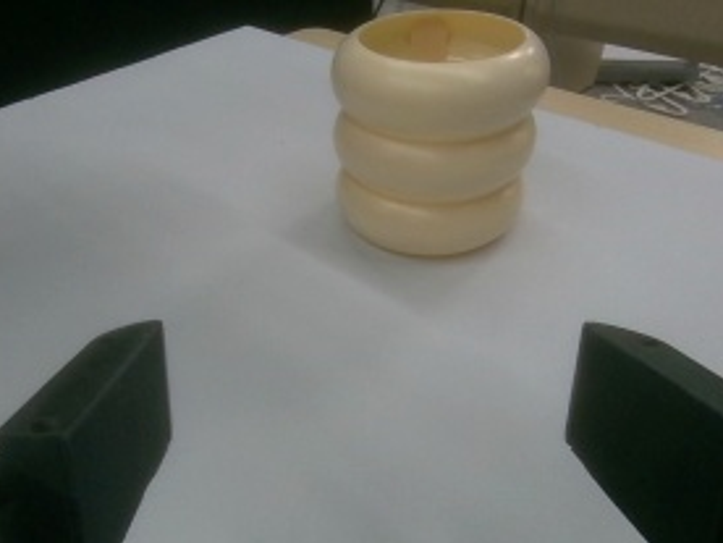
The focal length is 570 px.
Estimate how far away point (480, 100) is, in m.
0.240
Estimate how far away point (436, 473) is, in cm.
20.9
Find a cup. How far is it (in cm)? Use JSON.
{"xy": [441, 129], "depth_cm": 24.8}
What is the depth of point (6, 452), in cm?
6.6
